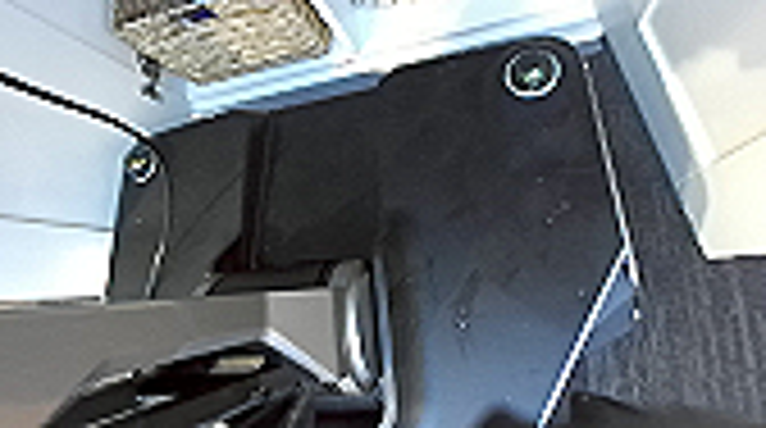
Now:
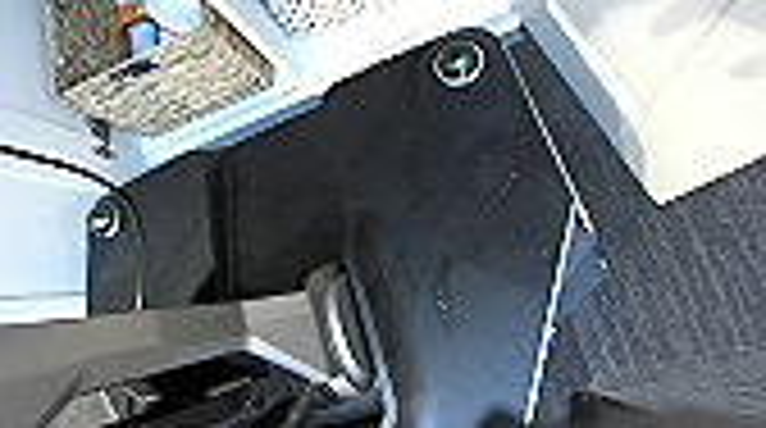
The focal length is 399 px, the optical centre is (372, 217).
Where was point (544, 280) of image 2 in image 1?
[575, 322]
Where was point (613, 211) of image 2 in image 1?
[655, 253]
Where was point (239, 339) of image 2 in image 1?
[256, 330]
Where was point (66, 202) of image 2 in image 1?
[107, 137]
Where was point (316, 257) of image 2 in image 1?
[344, 244]
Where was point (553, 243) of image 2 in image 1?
[593, 285]
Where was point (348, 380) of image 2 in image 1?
[354, 379]
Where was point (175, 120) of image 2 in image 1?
[225, 72]
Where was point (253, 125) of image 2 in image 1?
[302, 91]
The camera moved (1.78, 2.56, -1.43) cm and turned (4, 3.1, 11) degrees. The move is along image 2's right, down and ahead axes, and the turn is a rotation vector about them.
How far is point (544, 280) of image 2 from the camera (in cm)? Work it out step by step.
Match in image 1: (575, 322)
Lens distortion: small
With the camera's turn undone = (575, 322) rotated by (-4, -3.1, -11) degrees = (570, 310)
Disparity in y = 310 - 280 = 30 px
Pixels from centre = 310 - 217 = 93 px
Depth = (focal length * move down - pixels from centre * move ahead) / disparity = (399 * 2.56 - 93 * (-1.43)) / 30 = (1021.44 - (-132.99)) / 30 = 1154.43 / 30 = 38.5 cm
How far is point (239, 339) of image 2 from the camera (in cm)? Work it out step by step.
Match in image 1: (256, 330)
Lens distortion: small
With the camera's turn undone = (256, 330) rotated by (-4, -3.1, -11) degrees = (257, 386)
Disparity in y = 386 - 339 = 47 px
Pixels from centre = 386 - 217 = 169 px
Depth = (focal length * move down - pixels from centre * move ahead) / disparity = (399 * 2.56 - 169 * (-1.43)) / 47 = (1021.44 - (-241.67)) / 47 = 1263.11 / 47 = 26.9 cm
